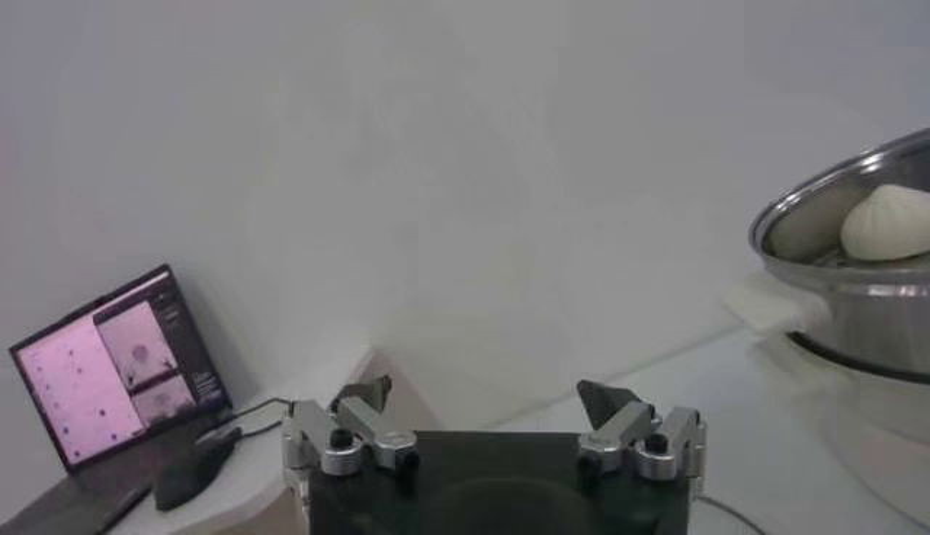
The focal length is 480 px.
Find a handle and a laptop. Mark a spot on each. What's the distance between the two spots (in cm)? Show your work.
Handle: at (776, 307), depth ≈ 33.3 cm
Laptop: at (127, 390), depth ≈ 78.2 cm
Gap across the image ≈ 79.9 cm
Depth gap = 78.2 - 33.3 = 44.9 cm
Distance = √(gap across the image² + depth gap²) = √(79.9² + 44.9²) = 91.7 cm
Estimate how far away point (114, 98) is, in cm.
71.4
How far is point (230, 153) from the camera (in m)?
0.712
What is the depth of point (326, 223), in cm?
71.9
